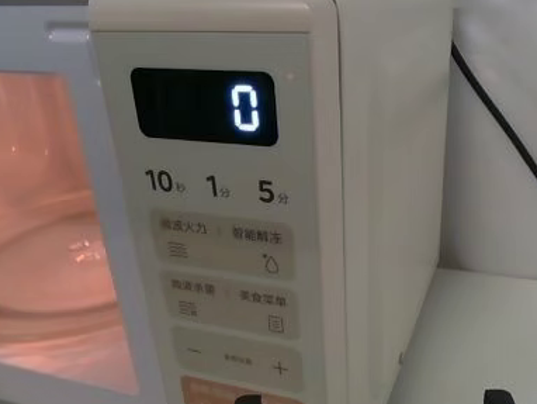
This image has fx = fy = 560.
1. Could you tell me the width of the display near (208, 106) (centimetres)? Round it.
About 2 centimetres.
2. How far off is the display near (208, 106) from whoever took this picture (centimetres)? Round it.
Depth: 18 centimetres.
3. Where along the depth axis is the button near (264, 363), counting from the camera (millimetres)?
Somewhere near 222 millimetres.
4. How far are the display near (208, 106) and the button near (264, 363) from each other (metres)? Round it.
Just about 0.10 metres.
